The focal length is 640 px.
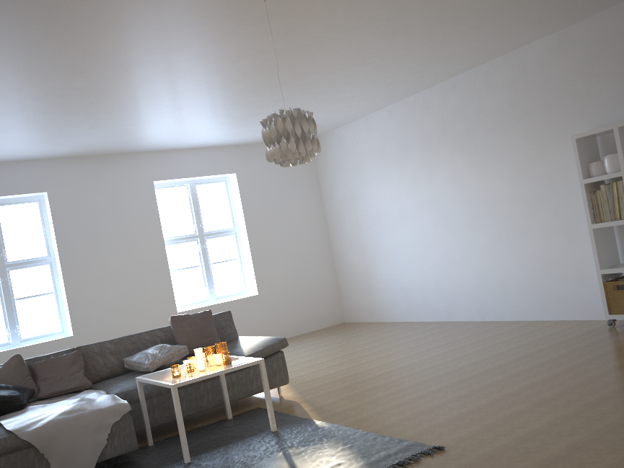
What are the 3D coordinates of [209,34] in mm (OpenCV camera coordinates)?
(-718, -1395, 4496)

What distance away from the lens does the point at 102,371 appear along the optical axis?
5.28m

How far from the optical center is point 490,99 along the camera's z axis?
6.88 m

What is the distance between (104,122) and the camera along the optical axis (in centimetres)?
632

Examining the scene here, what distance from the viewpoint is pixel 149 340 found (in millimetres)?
5594

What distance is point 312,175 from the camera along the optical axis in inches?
377

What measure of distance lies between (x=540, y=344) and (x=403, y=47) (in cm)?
287

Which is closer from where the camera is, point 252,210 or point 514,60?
point 514,60

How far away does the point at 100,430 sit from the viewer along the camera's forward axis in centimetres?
404

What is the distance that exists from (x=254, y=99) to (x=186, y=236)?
270 centimetres

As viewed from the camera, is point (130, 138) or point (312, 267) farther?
point (312, 267)

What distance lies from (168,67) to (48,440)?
286 cm

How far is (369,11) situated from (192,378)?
9.35ft

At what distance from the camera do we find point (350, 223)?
30.1 feet

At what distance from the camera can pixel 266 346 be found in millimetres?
5314

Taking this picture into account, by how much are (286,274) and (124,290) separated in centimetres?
235

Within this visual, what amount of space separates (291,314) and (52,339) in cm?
321

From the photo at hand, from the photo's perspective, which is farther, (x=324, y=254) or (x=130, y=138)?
(x=324, y=254)

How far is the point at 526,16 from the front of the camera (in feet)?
17.9

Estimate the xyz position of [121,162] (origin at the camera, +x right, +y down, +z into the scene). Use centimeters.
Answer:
(-239, -89, 800)

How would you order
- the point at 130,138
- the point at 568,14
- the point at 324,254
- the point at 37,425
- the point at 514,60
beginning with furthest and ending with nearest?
the point at 324,254 > the point at 130,138 > the point at 514,60 > the point at 568,14 > the point at 37,425

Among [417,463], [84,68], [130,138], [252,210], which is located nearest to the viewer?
[417,463]

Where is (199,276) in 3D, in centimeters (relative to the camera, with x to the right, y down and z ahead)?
(-153, 58, 866)
